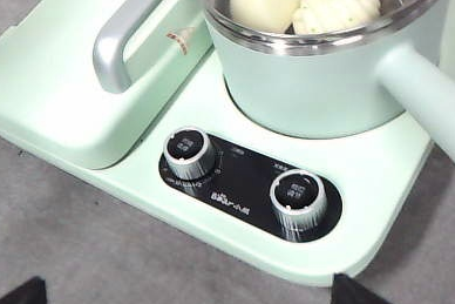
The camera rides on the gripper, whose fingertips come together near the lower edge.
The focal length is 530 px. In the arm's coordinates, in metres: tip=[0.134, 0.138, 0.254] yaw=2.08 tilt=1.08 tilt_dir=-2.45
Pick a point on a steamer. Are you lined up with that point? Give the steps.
Steamer: pixel (306, 80)
Where the gripper would land if it went straight down: below the picture
Offset right in the picture ≈ 0.036 m
Offset up in the picture ≈ 0.180 m
Picture right, in the arm's axes = (cos(yaw), sin(yaw)) = (cos(2.08), sin(2.08)) = (-0.487, 0.873)
Picture up, in the arm's axes = (-sin(yaw), cos(yaw)) = (-0.873, -0.487)
Move = offset right × picture right + offset up × picture up = 0.036 × (-0.487, 0.873) + 0.180 × (-0.873, -0.487) = (-0.175, -0.056) m
Goal = tip + move = (0.134, 0.138) + (-0.175, -0.056) = (-0.041, 0.082) m
Distance to move = √((-0.175)² + (-0.056)²) = 0.184 m
Lined up (within 0.02 m)? 0.184 ≥ 0.02, so no
